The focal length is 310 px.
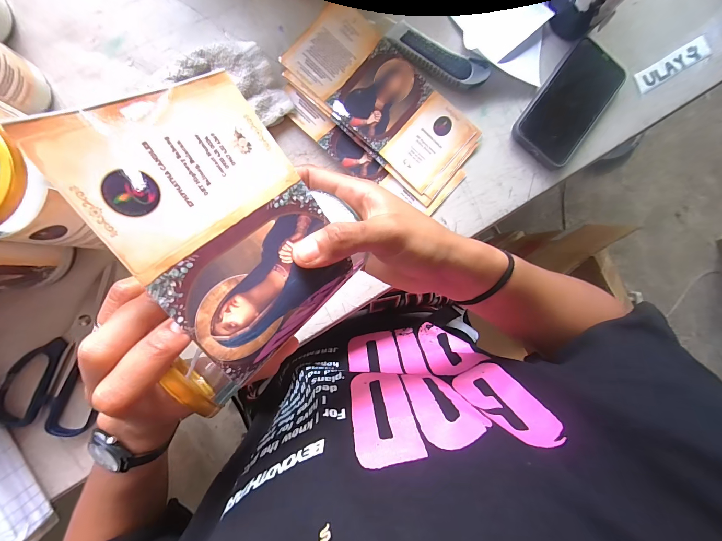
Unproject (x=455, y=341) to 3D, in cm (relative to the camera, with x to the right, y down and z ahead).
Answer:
(12.0, 8.9, 38.7)

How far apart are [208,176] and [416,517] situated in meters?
0.206

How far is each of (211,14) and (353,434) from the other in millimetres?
430

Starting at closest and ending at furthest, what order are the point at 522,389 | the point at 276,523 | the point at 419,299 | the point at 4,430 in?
the point at 276,523 < the point at 522,389 < the point at 4,430 < the point at 419,299

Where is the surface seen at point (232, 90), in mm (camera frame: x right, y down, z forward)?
(-67, -94, 161)

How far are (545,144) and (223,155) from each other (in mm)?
361

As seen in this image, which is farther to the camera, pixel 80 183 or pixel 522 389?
pixel 522 389

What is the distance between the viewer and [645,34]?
0.384 metres

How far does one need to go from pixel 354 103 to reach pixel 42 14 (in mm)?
312

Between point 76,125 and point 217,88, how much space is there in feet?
0.217

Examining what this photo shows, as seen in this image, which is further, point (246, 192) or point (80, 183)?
point (246, 192)

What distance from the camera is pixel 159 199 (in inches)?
5.36

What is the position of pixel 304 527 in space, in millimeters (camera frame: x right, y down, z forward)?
(-33, 148, 176)

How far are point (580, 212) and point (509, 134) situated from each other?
1.185 meters

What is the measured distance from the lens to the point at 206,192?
0.495 feet

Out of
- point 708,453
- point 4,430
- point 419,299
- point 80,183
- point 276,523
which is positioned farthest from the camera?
point 419,299

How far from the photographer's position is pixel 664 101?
0.389m

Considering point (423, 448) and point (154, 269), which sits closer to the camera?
point (154, 269)

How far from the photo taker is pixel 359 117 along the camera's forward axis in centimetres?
33.9

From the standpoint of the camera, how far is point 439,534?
0.151 meters

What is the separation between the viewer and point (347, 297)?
0.336 meters

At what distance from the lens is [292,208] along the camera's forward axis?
17.7cm

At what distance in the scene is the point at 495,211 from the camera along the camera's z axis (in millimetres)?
361
